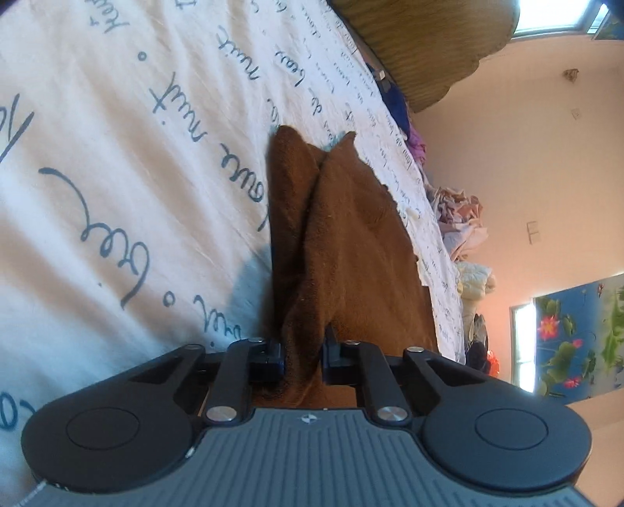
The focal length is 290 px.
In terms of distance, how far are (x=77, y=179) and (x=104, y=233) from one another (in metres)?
0.02

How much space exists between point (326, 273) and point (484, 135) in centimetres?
238.4

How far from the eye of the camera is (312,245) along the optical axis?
155mm

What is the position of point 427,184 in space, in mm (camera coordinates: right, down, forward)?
(597, -384, 1326)

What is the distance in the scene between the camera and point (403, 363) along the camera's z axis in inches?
3.63

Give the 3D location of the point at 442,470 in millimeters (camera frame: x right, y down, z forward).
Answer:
(27, 41, 42)

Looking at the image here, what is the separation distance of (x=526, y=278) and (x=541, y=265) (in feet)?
0.58

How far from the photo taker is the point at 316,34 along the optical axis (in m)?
0.26

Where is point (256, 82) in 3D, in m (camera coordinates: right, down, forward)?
(-0.031, -0.111, 0.154)

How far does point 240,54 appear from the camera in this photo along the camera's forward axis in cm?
14.0

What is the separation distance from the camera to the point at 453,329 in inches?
27.71

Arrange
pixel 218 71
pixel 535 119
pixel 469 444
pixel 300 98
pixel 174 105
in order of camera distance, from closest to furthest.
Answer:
1. pixel 469 444
2. pixel 174 105
3. pixel 218 71
4. pixel 300 98
5. pixel 535 119

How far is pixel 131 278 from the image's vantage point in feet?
0.27

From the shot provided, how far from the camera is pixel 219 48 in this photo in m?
0.12

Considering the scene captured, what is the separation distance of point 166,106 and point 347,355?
12.3 cm

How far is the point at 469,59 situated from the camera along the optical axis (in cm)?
115.2

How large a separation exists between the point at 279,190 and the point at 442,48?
150.3cm

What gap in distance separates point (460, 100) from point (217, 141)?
2475 mm

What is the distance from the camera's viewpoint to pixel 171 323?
0.314ft

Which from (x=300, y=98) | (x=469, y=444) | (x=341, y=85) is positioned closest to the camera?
(x=469, y=444)

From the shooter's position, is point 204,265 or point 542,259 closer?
point 204,265

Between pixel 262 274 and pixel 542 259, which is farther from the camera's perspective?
pixel 542 259

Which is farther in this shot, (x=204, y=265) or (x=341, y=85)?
(x=341, y=85)
